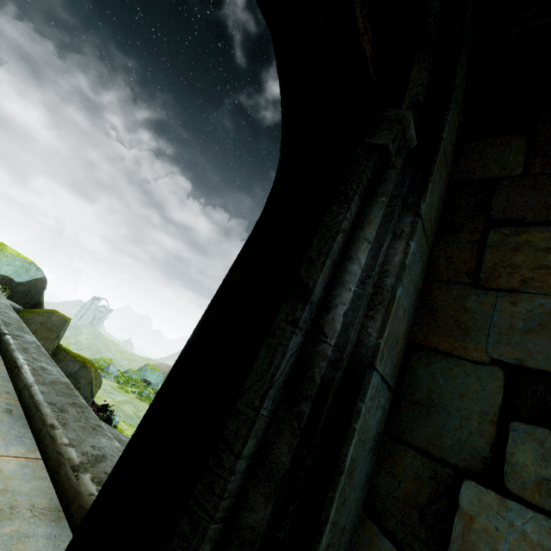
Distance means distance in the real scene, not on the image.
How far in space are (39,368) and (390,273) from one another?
4.97m

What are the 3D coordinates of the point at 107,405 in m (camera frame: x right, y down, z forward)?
(-11.57, 8.91, 18.94)

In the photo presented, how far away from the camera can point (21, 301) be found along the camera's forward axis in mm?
13828

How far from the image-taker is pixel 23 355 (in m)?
4.18

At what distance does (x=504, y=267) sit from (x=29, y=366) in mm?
5439

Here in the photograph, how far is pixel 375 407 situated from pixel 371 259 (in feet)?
1.93

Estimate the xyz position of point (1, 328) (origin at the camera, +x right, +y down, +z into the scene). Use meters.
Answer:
(-5.12, 0.99, 5.15)

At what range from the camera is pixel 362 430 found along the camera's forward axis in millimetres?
983

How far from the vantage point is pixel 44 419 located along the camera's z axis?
8.82 ft

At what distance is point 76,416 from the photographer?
3037 mm

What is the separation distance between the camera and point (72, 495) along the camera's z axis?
6.41ft

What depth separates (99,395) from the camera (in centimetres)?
2197

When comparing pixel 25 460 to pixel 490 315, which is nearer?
pixel 490 315

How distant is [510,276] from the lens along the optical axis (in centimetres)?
152

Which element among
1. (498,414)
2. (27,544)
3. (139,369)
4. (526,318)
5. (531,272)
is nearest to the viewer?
(498,414)

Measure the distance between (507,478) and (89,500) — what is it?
245 centimetres

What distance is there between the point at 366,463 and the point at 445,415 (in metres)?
0.55

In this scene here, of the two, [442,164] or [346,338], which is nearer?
[346,338]

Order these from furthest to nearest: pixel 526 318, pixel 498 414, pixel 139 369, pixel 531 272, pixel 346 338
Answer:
1. pixel 139 369
2. pixel 531 272
3. pixel 526 318
4. pixel 498 414
5. pixel 346 338

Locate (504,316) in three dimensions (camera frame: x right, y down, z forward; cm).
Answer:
(119, 21, 143)

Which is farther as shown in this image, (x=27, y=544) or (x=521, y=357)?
(x=27, y=544)

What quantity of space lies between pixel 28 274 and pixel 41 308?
87.8 inches

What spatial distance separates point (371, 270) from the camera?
1.13m
